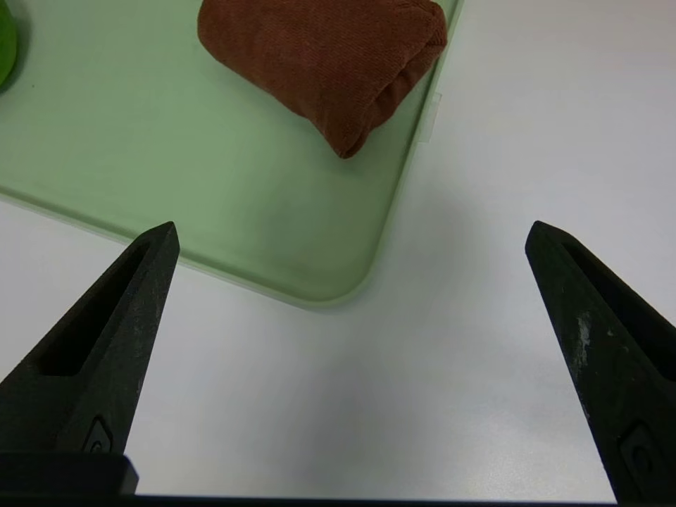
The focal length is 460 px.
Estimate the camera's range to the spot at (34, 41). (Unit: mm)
About 335 millimetres

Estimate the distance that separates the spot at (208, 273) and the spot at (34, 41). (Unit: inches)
About 9.5 inches

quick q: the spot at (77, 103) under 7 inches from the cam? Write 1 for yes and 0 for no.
0

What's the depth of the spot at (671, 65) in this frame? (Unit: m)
About 0.247 metres

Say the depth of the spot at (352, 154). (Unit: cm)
About 24.8 centimetres

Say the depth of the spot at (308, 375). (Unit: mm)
About 257 millimetres

